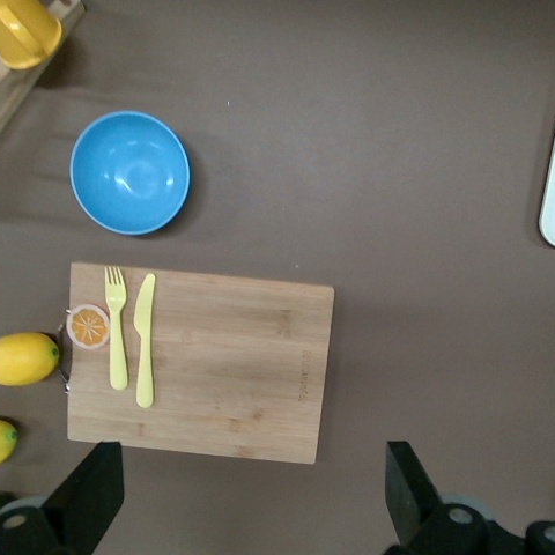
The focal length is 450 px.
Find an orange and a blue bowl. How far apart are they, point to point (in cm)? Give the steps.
Orange: pixel (88, 323), depth ≈ 56.1 cm
Blue bowl: pixel (130, 168), depth ≈ 53.7 cm
Gap in the image plane ≈ 19.8 cm
Depth gap = 56.1 - 53.7 = 2.4 cm
Distance = √(gap in the image plane² + depth gap²) = √(19.8² + 2.4²) = 19.9 cm
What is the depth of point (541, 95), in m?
0.53
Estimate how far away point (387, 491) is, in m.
0.14
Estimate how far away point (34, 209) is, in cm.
55.8
